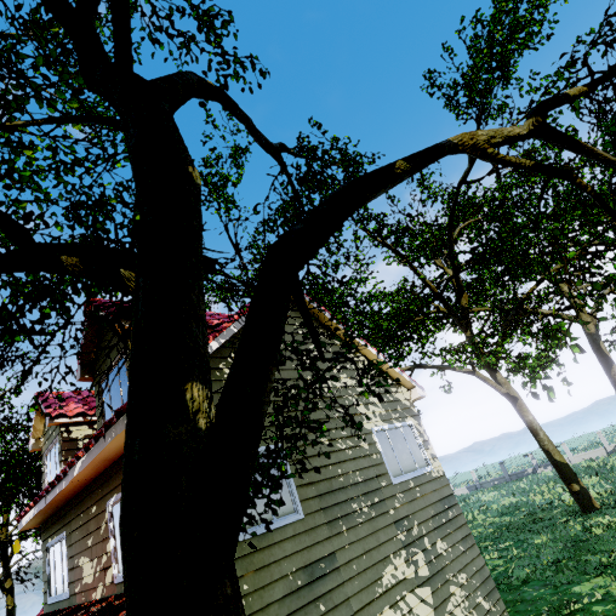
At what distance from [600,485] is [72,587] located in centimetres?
2628

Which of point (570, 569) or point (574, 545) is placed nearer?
point (570, 569)

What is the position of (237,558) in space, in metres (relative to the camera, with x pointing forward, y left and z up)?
(5.75, 1.10, -3.90)

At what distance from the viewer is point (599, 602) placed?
31.3ft

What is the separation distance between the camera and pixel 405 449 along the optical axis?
33.6ft

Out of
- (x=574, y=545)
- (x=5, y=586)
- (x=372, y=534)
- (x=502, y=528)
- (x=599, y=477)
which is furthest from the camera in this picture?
(x=5, y=586)

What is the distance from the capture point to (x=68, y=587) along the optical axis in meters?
8.26

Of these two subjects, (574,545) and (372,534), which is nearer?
(372,534)

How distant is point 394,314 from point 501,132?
2307 centimetres

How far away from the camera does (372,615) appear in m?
6.74

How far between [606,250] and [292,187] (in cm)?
2065

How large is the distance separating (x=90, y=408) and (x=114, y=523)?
472cm

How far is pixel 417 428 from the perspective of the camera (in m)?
11.1

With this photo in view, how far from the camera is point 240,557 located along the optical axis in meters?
5.80

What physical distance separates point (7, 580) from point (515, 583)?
105 ft

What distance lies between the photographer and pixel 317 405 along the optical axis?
14.5 feet

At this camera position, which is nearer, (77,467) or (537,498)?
(77,467)

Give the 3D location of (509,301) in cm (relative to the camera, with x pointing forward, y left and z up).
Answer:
(2456, -1246, 29)

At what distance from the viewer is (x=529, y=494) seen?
27159 millimetres

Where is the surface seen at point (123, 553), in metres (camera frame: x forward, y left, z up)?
(1.32, 0.66, -0.88)

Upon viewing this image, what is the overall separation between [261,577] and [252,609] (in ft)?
1.41

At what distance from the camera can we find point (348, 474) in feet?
27.2

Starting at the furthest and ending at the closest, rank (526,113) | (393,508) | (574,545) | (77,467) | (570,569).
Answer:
1. (526,113)
2. (574,545)
3. (570,569)
4. (393,508)
5. (77,467)
